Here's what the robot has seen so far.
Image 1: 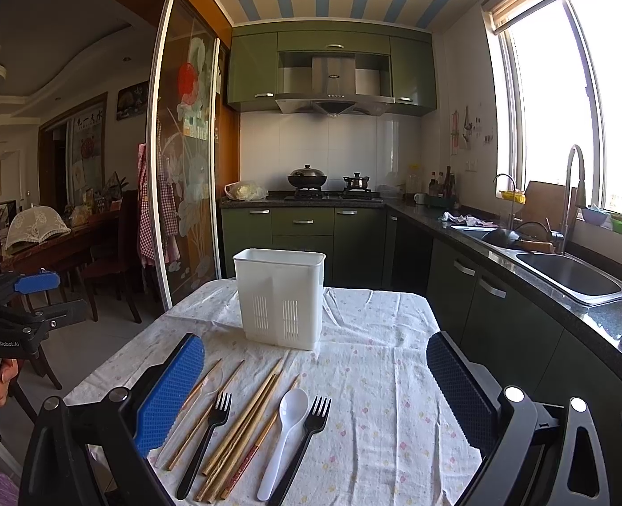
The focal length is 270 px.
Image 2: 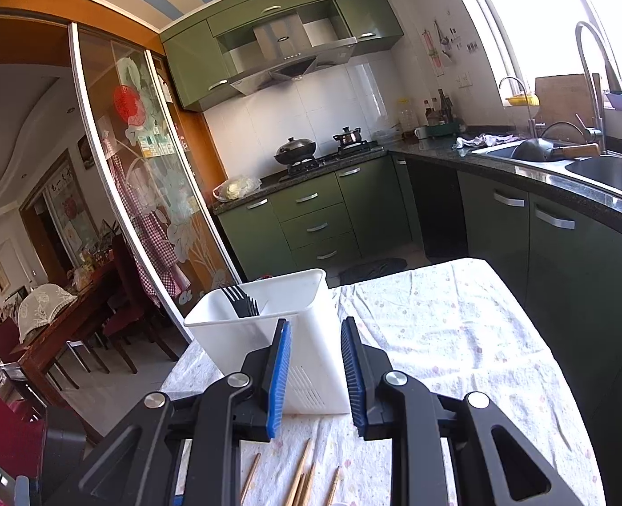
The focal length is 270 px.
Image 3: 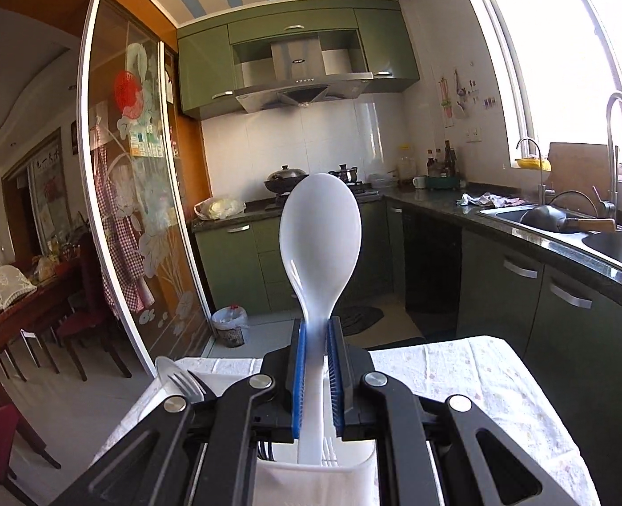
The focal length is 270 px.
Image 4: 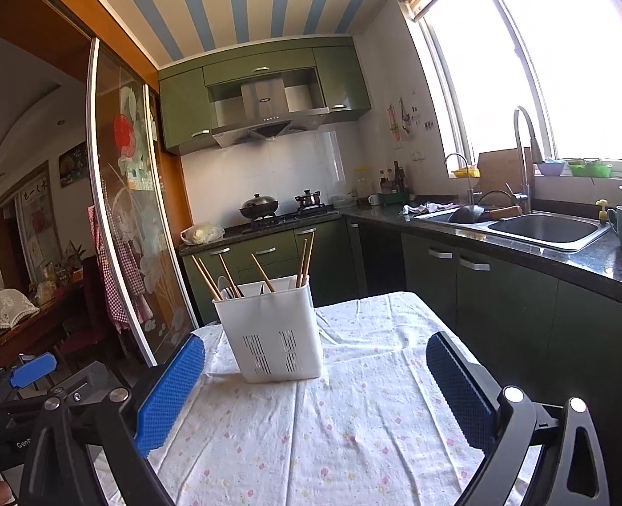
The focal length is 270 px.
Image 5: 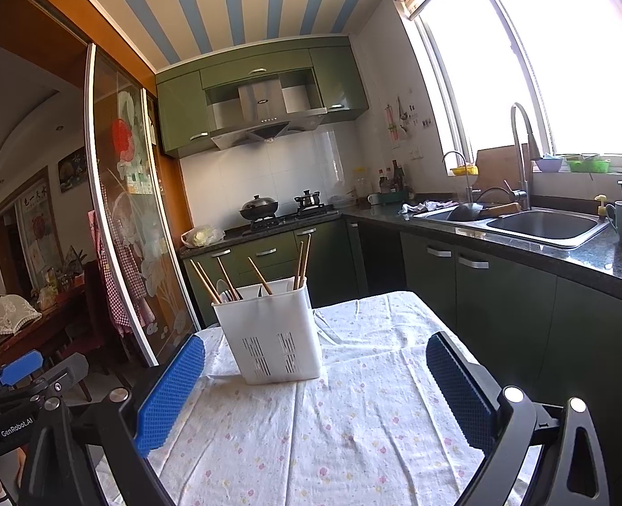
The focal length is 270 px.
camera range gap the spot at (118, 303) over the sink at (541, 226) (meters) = 0.6
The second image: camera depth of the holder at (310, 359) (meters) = 0.2
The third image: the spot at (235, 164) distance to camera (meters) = 2.1
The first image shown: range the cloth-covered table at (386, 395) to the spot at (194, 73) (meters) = 1.9
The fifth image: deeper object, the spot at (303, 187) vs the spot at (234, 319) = spot at (303, 187)
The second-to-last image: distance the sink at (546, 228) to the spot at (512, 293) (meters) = 0.5
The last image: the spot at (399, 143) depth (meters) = 2.0
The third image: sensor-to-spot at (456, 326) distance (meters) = 1.0
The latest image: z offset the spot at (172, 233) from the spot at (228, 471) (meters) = 1.7
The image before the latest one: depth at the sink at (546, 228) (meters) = 0.7
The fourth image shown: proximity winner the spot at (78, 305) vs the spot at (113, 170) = spot at (113, 170)
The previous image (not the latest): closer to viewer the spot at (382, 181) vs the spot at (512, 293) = spot at (512, 293)
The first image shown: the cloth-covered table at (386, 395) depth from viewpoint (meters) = 0.3
